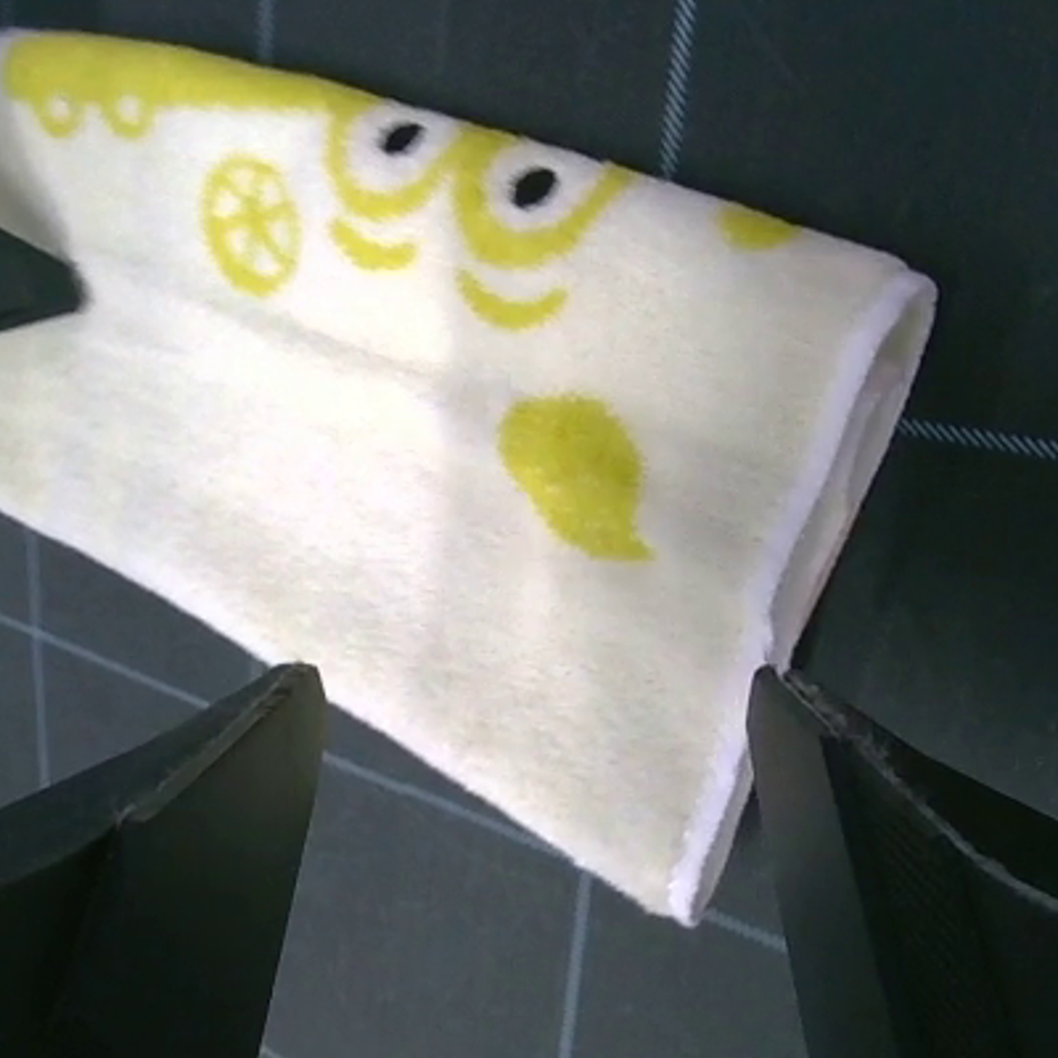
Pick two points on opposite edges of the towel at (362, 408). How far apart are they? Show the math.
Actual size ≈ 12.8 cm
Edges: (266, 656), (472, 126)
Size in the image = √((472 − 266)² + (656 − 126)²) = 569 px
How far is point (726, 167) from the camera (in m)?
0.19
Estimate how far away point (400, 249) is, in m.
0.20
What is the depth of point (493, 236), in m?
0.19
